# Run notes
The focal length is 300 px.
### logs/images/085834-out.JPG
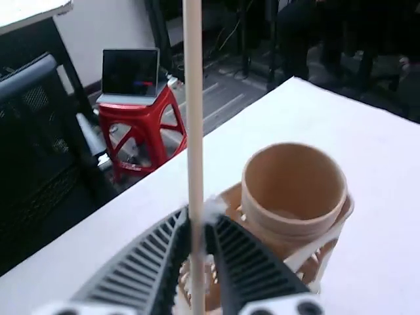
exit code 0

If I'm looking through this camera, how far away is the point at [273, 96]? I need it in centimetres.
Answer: Roughly 60.8 cm from the viewpoint.
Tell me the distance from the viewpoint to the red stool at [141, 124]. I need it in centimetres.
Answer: 118.3 cm from the camera.
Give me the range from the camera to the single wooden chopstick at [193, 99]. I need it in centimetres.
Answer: 11.1 cm, roughly.
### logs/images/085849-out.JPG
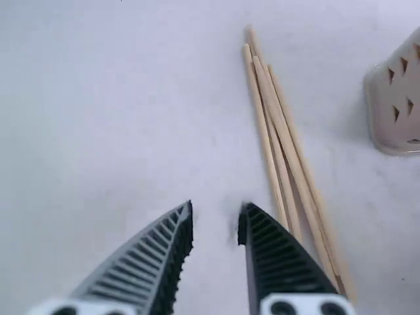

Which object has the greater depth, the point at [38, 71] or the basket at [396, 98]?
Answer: I'd go with the point at [38, 71].
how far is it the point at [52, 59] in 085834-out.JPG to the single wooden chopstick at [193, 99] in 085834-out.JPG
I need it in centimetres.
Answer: Around 37.5 cm.
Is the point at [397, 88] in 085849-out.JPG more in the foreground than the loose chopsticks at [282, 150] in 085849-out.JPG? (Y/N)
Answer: Y
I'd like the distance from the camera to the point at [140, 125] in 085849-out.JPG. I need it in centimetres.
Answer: I'd estimate 24.4 cm.
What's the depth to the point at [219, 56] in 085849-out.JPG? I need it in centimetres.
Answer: Estimated at 24.7 cm.
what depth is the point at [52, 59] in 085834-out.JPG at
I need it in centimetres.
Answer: About 40.3 cm from the camera.
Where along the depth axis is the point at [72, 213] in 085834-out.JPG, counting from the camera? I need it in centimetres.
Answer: Its depth is about 67.9 cm.
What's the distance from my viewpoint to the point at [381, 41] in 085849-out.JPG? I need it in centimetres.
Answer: Somewhere near 23.5 cm.
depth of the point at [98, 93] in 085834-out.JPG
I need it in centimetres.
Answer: Roughly 207.4 cm from the viewpoint.
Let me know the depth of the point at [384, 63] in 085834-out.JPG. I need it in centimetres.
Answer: The point at [384, 63] in 085834-out.JPG sits about 201.8 cm away.
